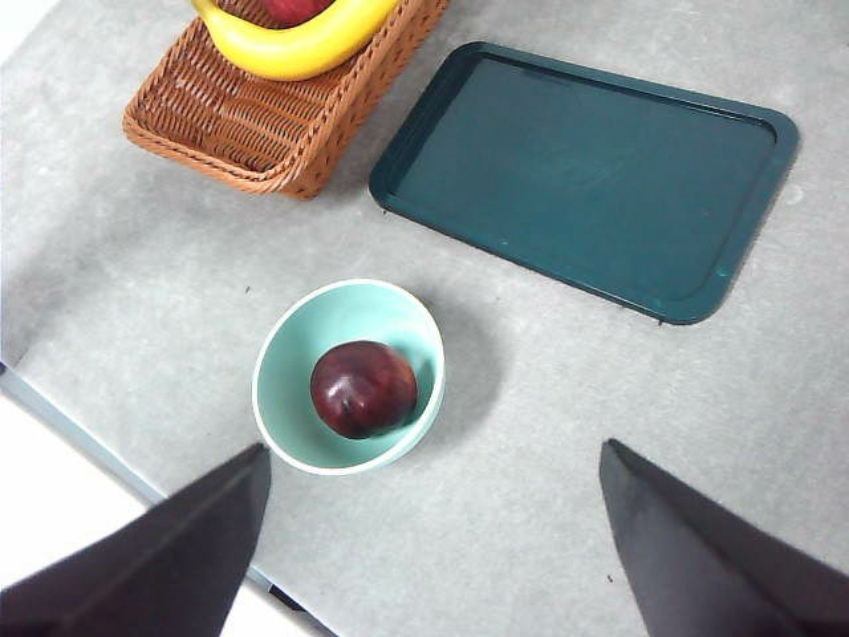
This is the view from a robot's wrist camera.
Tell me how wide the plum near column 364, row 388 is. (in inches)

Around 2.4in

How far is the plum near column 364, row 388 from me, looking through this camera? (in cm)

Around 34.0cm

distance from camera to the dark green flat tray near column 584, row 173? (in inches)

Around 16.5in

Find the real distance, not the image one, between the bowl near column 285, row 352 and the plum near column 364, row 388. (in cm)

Around 7.0cm

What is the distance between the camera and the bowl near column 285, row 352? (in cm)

Around 38.1cm

